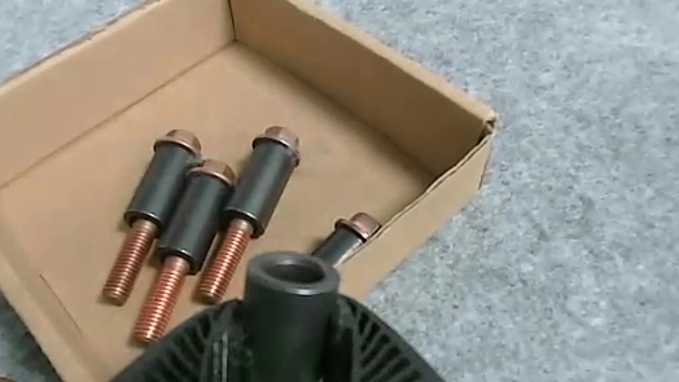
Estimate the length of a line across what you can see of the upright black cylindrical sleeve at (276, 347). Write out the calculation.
Actual size ≈ 2.1 cm
Edges: (228, 336), (325, 359)
Apparent size = √((325 - 228)² + (359 - 336)²) = 100 px
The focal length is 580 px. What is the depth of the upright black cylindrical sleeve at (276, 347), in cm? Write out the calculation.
Depth = focal length · actual size / apparent size = 580 · 2.1 / 100 = 12.2 cm
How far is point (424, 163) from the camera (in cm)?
22.8
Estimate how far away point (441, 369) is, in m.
0.181
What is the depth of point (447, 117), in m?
0.206
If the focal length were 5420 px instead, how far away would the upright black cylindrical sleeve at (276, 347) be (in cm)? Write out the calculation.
Depth = focal length · actual size / apparent size = 5420 · 2.1 / 100 = 113.8 cm
